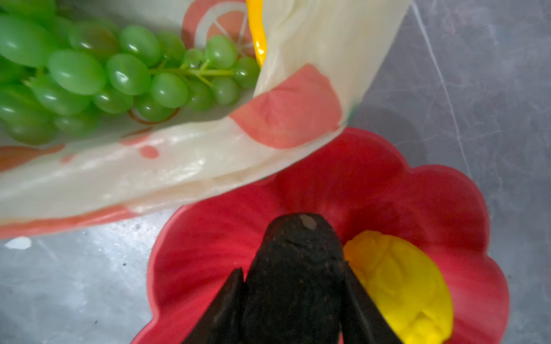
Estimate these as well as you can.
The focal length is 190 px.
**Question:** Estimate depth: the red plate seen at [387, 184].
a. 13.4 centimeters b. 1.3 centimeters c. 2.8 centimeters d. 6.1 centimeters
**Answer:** a

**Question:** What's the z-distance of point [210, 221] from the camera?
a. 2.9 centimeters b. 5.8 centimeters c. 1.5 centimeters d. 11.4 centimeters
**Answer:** d

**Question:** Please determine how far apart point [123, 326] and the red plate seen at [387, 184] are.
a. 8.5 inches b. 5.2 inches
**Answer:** a

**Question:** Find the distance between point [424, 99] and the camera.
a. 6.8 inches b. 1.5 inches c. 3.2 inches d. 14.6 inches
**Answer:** a

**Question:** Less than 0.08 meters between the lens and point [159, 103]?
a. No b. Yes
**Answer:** a

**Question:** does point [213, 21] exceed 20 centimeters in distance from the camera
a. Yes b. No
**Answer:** b

